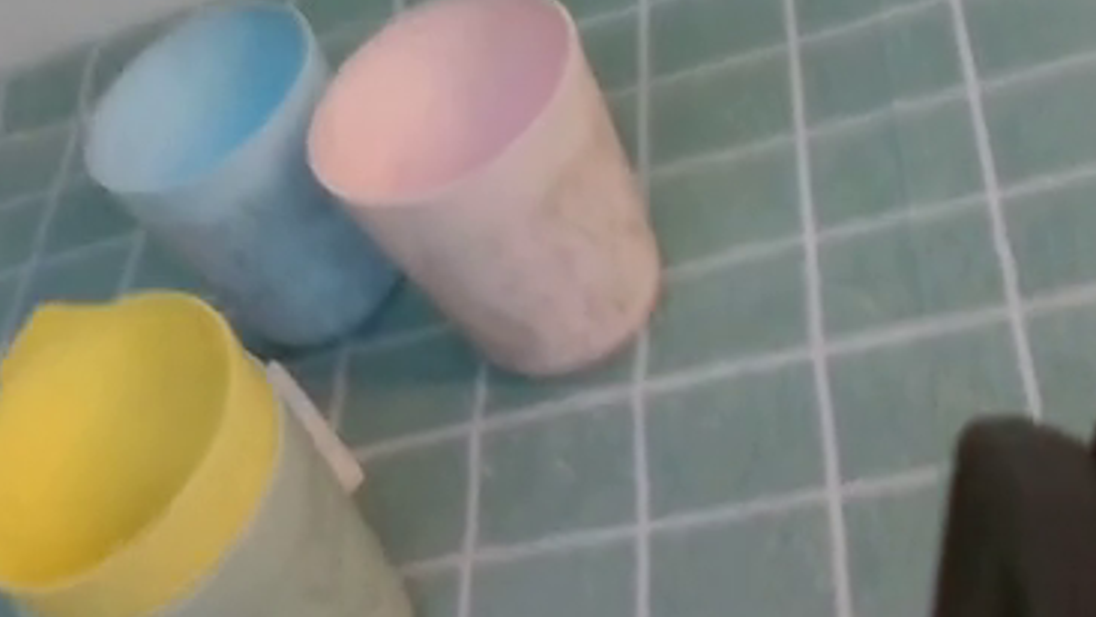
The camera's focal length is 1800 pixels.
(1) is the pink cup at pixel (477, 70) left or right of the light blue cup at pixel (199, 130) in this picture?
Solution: Right.
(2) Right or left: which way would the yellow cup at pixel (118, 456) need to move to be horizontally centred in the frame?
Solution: Right.
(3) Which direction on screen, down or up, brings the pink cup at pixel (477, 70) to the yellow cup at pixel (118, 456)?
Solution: Down.
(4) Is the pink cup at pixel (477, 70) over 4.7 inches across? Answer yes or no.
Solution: No.
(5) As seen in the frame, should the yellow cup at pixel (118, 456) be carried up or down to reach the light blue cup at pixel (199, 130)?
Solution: Up.
